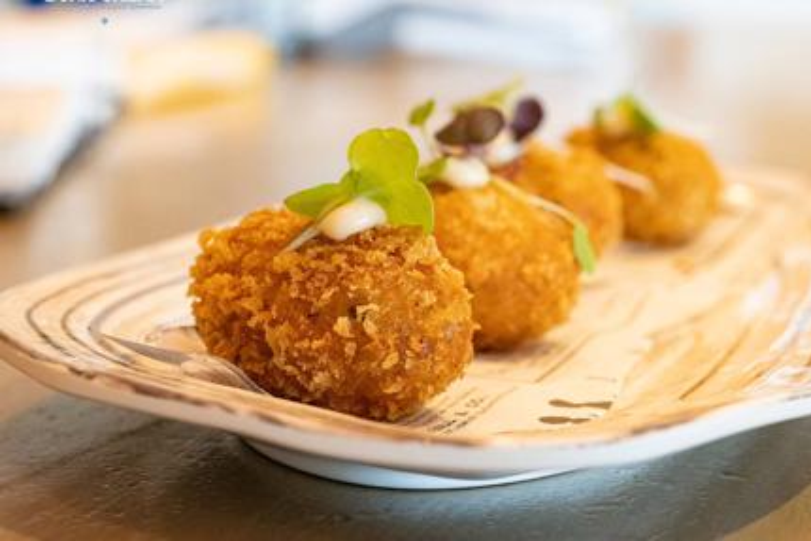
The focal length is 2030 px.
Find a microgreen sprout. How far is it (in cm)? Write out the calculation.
Pixel: (562, 213)
Opposite edges: (493, 180), (595, 257)
Size in pixels = √((595 − 493)² + (257 − 180)²) = 128 px
True size ≈ 2.7 cm
Depth = focal length × true size / size in pixels = 2030 × 2.7 / 128 = 42.8 cm
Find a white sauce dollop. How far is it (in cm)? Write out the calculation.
Pixel: (353, 219)
Opposite edges: (319, 229), (381, 210)
Size in pixels = √((381 − 319)² + (229 − 210)²) = 65 px
True size ≈ 1.1 cm
Depth = focal length × true size / size in pixels = 2030 × 1.1 / 65 = 34.4 cm
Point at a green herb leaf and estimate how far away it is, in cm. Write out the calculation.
Pixel: (376, 181)
Opposite edges: (285, 200), (415, 176)
Size in pixels = √((415 − 285)² + (200 − 176)²) = 132 px
True size ≈ 2.3 cm
Depth = focal length × true size / size in pixels = 2030 × 2.3 / 132 = 35.4 cm
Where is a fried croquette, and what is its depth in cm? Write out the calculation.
Pixel: (334, 315)
Opposite edges: (191, 274), (470, 345)
Size in pixels = √((470 − 191)² + (345 − 274)²) = 288 px
True size ≈ 5.0 cm
Depth = focal length × true size / size in pixels = 2030 × 5.0 / 288 = 35.2 cm
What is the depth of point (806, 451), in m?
0.36
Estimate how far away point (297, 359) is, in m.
0.35
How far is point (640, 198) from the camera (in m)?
0.51
